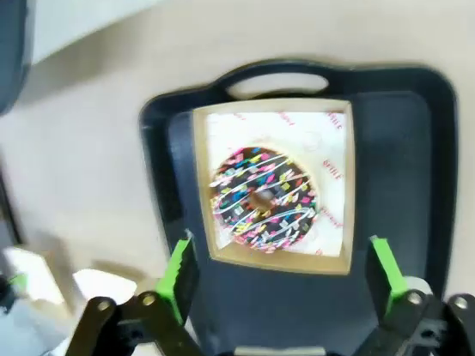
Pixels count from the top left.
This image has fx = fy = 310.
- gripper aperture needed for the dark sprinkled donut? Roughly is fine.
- 3 inches.
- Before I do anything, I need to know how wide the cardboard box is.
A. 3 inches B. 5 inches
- B
